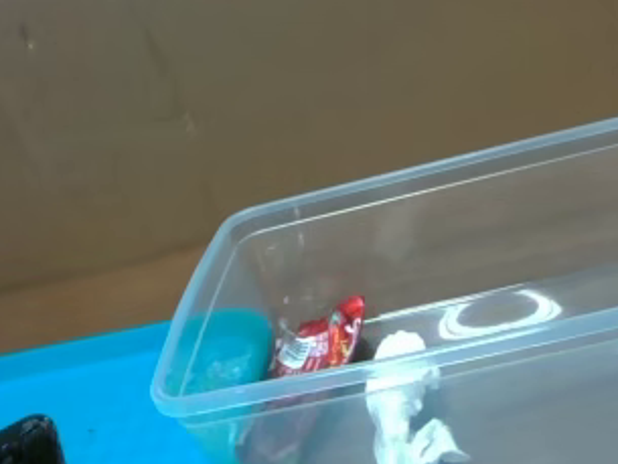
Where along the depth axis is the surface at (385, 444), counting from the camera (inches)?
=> About 11.3 inches
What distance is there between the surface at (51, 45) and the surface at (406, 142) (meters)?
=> About 0.322 meters
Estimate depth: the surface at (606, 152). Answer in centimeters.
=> About 39.5 centimeters
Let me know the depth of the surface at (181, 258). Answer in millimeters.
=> About 652 millimeters
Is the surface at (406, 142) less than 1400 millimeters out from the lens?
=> Yes
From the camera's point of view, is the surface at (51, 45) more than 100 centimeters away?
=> No
